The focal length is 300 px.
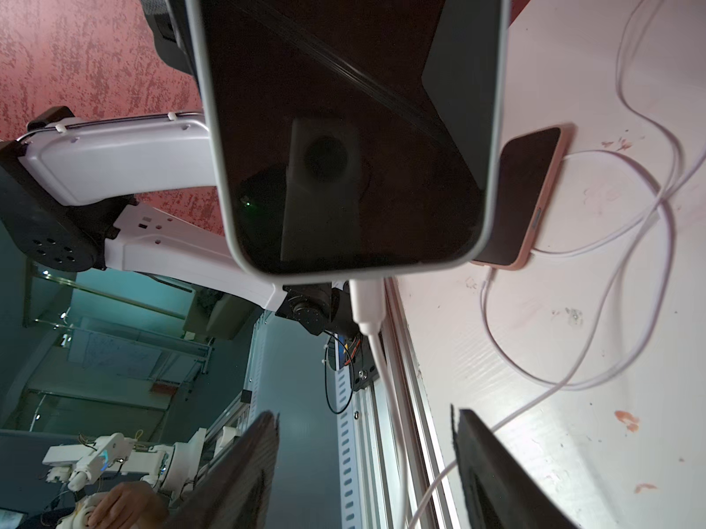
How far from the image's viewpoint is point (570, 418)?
217 mm

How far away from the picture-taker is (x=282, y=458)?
54.8 centimetres

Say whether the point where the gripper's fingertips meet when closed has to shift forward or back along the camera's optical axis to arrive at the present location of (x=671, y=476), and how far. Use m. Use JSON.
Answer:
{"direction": "forward", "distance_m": 0.072}

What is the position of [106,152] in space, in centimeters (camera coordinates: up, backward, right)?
(8.5, -24.6, -20.1)

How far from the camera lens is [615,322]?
21.4cm

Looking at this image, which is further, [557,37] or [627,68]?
[557,37]

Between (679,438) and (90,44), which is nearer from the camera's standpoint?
(679,438)

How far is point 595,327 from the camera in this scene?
22.3 cm

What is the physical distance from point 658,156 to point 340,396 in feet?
1.451

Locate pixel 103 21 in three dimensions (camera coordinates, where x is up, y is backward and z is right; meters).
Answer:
(0.355, -0.468, -0.390)

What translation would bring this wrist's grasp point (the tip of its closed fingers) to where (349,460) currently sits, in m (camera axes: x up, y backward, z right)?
(-0.193, -0.302, -0.007)

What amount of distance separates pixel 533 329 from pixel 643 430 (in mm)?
92

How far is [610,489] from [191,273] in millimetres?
406

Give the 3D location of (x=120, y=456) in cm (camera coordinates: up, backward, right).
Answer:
(-41.8, -71.5, -54.0)

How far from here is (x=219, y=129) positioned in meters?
0.072

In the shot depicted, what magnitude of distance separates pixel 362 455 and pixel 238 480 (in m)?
0.364

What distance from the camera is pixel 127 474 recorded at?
2.680ft

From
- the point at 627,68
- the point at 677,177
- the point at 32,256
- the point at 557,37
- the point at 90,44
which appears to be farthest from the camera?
the point at 90,44

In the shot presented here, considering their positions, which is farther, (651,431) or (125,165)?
(125,165)

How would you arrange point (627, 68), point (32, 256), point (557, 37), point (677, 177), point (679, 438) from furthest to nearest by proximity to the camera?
point (557, 37)
point (32, 256)
point (627, 68)
point (677, 177)
point (679, 438)

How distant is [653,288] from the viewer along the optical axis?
20.3 cm

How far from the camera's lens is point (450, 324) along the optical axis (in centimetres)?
34.1

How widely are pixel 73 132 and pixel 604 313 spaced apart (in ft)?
1.459

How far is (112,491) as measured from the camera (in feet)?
2.154

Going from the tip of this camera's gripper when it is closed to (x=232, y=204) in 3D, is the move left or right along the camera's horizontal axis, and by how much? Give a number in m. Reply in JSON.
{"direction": "left", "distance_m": 0.035}

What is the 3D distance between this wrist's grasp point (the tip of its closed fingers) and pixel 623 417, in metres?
0.207

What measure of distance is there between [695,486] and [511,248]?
0.618 feet
